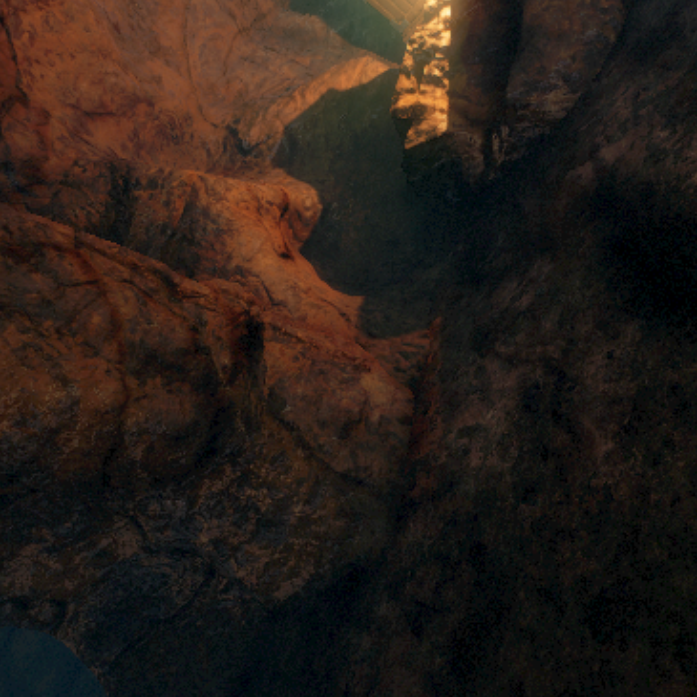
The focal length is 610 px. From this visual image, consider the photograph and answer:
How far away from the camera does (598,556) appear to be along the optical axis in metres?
2.87

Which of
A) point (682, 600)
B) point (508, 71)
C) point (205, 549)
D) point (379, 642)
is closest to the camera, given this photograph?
point (682, 600)

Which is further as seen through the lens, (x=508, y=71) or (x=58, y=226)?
(x=508, y=71)

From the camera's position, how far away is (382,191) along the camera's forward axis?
7.21m

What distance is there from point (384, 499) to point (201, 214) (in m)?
3.01

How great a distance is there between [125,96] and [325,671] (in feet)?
19.7

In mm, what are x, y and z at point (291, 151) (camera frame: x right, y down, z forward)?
(-642, -2424, 7769)

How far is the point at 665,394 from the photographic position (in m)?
2.96

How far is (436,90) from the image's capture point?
19.3 ft

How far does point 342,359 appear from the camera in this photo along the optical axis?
4870 mm

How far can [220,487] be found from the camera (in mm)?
4734

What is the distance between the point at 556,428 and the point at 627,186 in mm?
1753

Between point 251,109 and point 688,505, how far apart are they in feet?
23.9

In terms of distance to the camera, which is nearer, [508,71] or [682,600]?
[682,600]

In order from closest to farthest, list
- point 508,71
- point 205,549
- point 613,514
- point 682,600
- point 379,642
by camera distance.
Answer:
point 682,600
point 613,514
point 379,642
point 205,549
point 508,71

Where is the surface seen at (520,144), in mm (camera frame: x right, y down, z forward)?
(1609, -1877, 5482)

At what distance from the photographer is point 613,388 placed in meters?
3.27

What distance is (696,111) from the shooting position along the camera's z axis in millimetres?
3654

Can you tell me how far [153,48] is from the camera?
775 centimetres

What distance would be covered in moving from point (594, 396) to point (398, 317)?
2.47 m

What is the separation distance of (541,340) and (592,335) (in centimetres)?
43

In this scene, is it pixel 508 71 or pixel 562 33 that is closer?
pixel 562 33

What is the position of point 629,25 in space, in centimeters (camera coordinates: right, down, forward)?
(247, -282, 509)
